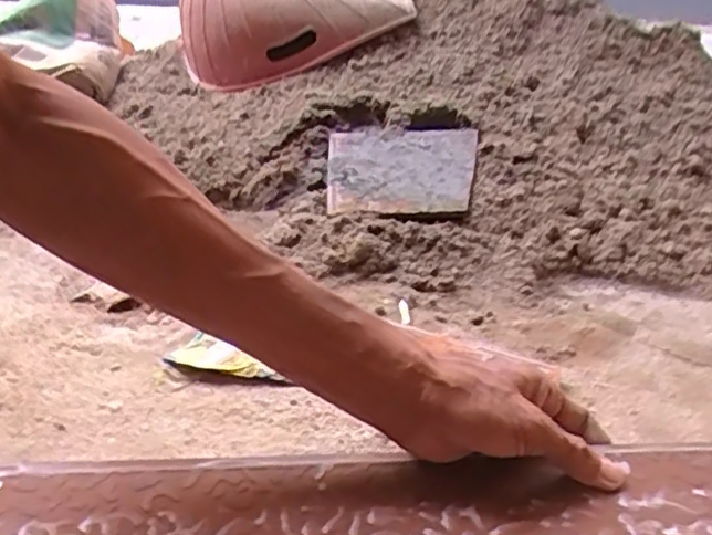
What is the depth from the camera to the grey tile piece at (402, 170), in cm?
93.1
